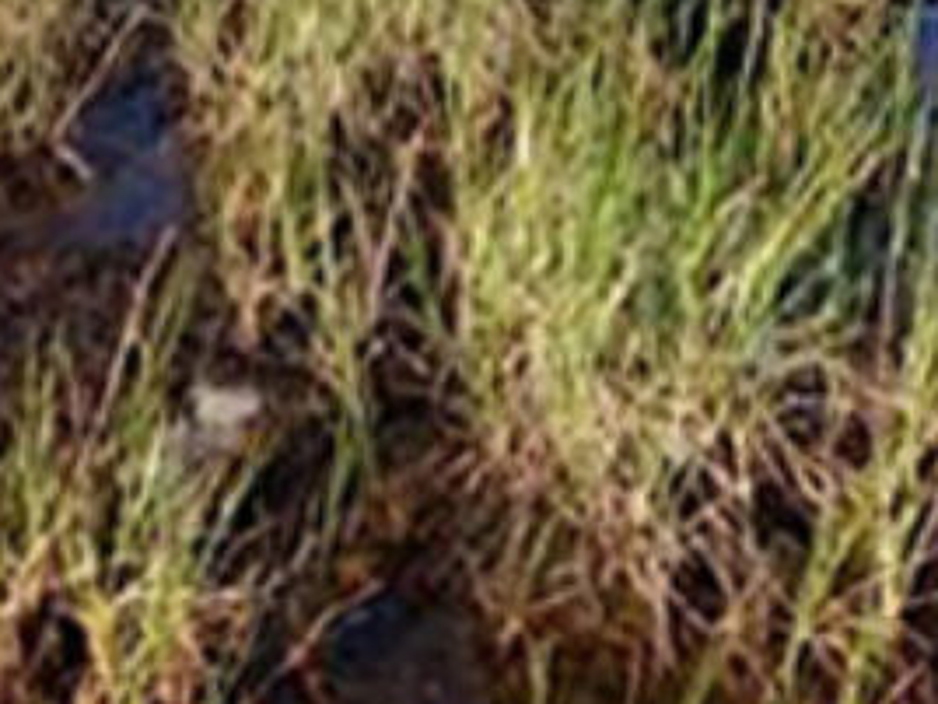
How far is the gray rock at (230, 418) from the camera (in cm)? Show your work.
Edges: (226, 382), (226, 457)
Actual span ≈ 16.6 cm
Apparent span = 457 - 382 = 75 px
Focal length ≈ 2820 px
Distance from the camera = focal length * actual span / apparent span = 2820 * 16.6 / 75 = 624.2 cm
